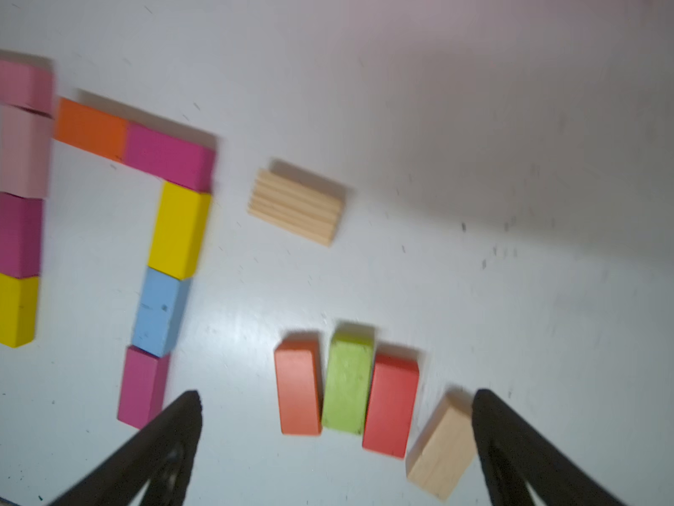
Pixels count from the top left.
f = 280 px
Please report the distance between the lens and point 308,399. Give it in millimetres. about 199mm
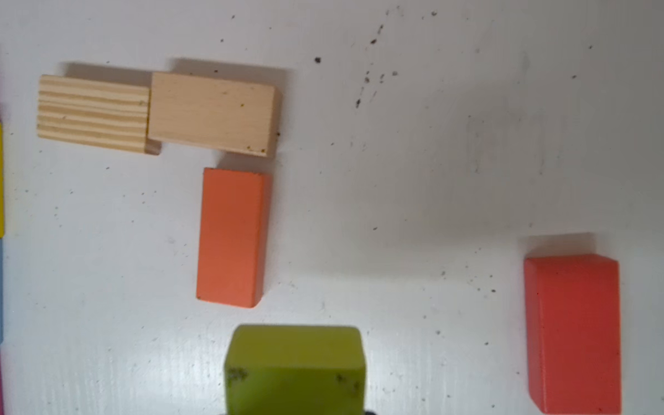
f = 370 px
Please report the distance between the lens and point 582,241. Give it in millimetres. about 179mm
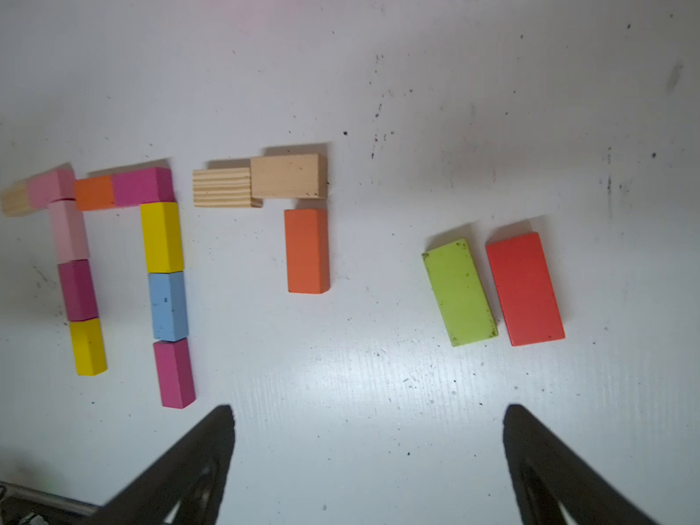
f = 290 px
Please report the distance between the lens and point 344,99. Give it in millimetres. about 216mm
